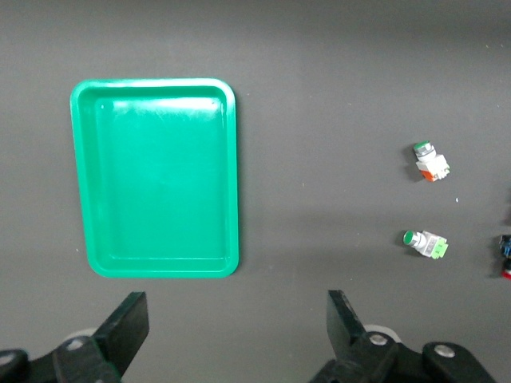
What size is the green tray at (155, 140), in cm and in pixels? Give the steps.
Real size ≈ 32.8 cm
Opposite edges: (152, 79), (156, 277)
Apparent size = √((156 - 152)² + (277 - 79)²) = 198 px
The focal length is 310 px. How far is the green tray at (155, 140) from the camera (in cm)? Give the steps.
Distance from the camera = focal length × real size / apparent size = 310 × 32.8 / 198 = 51.4 cm
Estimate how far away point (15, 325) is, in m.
0.595
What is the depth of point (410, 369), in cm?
9.9
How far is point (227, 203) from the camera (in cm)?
52.0
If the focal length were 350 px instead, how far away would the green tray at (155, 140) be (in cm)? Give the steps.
Distance from the camera = focal length × real size / apparent size = 350 × 32.8 / 198 = 58.0 cm
